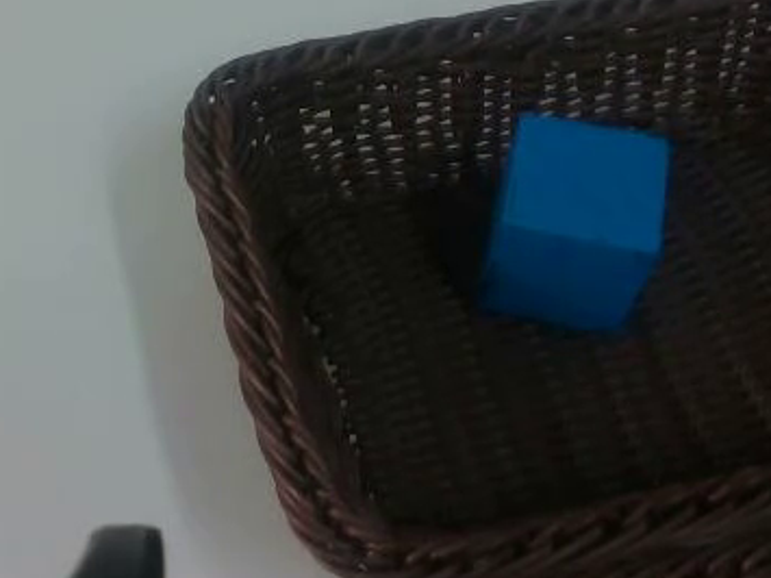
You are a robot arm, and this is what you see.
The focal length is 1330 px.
<question>Depth estimate for the dark brown woven wicker basket @ (452, 448), please.
1. 0.15 meters
2. 0.26 meters
3. 0.44 meters
4. 0.09 meters</question>
<answer>3</answer>
<question>Tell me if the blue cube @ (578, 214) is wider than 0.04 meters.
1. No
2. Yes</question>
<answer>2</answer>
<question>Estimate how far from the lens the blue cube @ (578, 214) is.
1. 1.87 meters
2. 0.89 meters
3. 0.43 meters</question>
<answer>3</answer>
